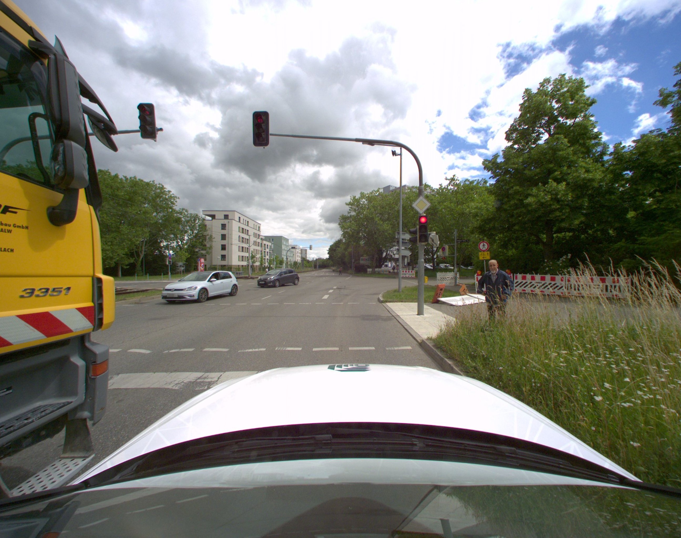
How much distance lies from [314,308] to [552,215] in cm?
1205

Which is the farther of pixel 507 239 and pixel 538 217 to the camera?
pixel 507 239

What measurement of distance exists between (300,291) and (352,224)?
2790 centimetres

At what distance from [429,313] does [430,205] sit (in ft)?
10.9

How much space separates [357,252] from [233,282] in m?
46.1

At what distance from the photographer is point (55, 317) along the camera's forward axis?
1.45 m

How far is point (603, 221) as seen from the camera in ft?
40.6

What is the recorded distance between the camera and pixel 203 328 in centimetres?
661

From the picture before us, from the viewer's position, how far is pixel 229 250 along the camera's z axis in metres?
71.5

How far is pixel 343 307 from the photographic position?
9878 mm

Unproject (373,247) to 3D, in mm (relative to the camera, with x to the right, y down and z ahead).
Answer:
(5656, -4062, 51790)

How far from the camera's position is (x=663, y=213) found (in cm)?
1052

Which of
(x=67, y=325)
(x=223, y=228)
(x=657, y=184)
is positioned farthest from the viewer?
(x=223, y=228)

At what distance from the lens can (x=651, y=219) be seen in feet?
39.5

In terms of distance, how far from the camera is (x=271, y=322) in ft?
23.6

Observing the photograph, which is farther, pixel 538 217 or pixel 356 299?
pixel 538 217

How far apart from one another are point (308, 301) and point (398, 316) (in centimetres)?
515

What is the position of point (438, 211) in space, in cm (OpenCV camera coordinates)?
(1306, -771, 3577)

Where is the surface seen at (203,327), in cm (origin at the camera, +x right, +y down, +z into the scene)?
(-374, 157, 674)

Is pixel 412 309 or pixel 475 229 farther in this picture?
pixel 475 229

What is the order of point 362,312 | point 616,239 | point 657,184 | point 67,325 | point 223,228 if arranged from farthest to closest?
point 223,228 → point 616,239 → point 657,184 → point 362,312 → point 67,325

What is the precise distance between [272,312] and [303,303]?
84.5 inches

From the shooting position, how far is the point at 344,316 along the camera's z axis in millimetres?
8080
